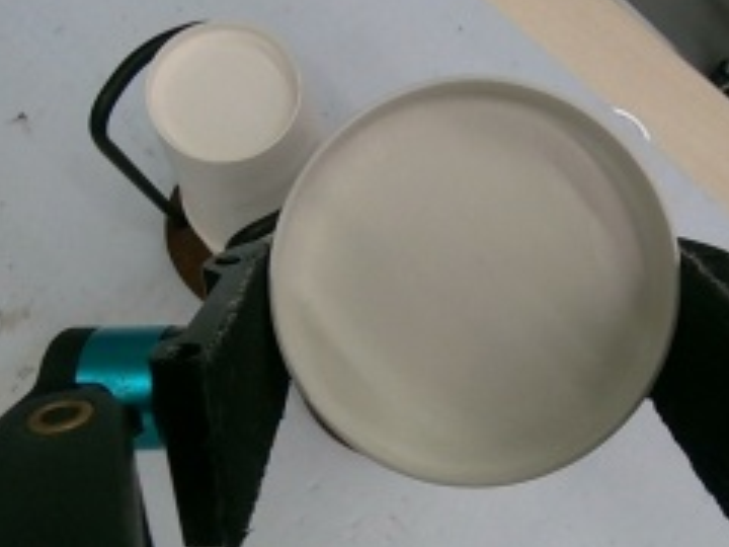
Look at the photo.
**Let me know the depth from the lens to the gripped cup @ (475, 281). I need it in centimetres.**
9.8 centimetres

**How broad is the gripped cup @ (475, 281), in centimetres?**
5.8 centimetres

